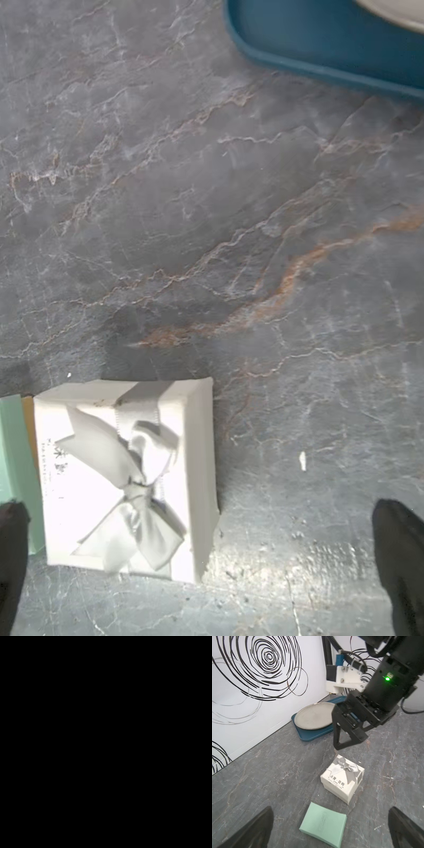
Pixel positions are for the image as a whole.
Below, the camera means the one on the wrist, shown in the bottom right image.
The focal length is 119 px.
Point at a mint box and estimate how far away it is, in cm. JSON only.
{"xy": [323, 827], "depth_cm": 22.3}
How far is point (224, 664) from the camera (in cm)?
37.0
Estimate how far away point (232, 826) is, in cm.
27.6
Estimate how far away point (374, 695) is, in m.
0.181
